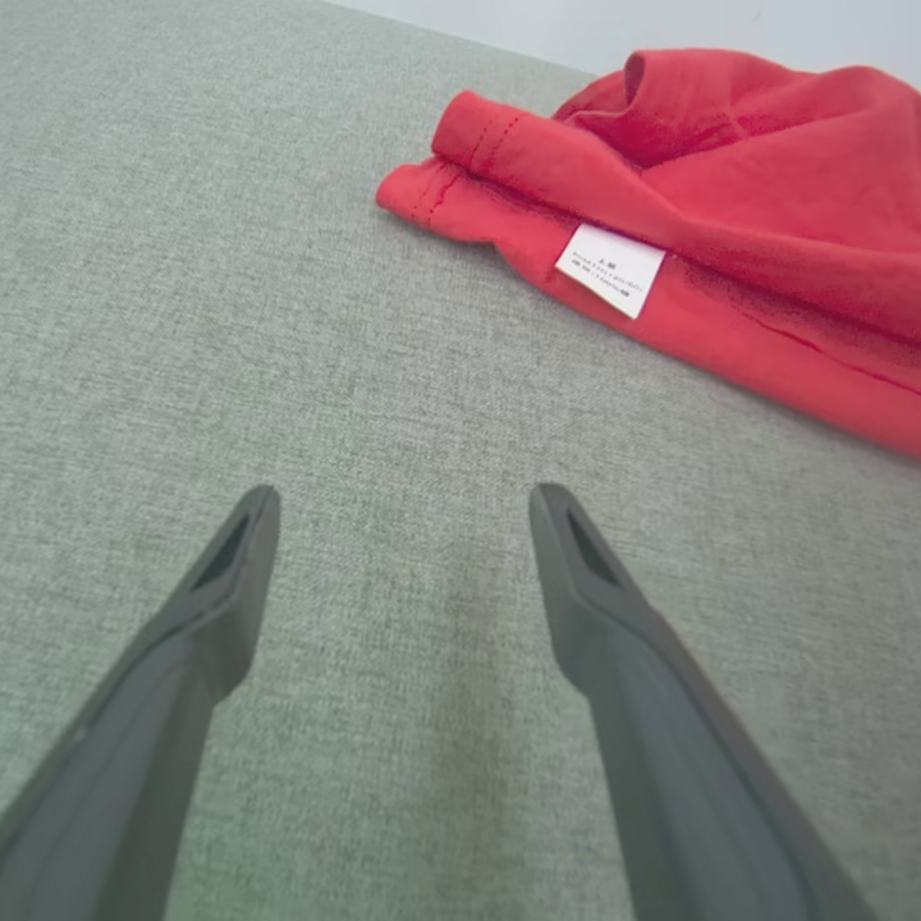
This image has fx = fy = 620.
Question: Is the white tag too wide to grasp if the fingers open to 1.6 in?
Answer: no

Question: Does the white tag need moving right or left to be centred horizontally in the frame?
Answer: left

